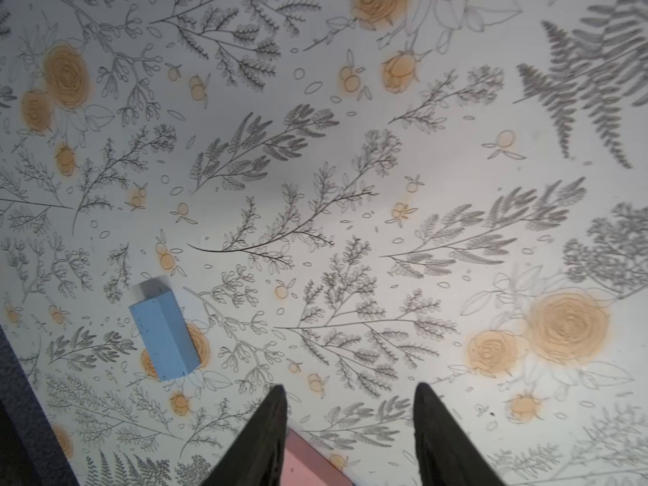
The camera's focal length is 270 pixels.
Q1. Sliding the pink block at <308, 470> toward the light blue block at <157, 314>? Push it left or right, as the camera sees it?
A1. left

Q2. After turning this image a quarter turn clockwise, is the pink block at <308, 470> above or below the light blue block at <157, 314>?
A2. below

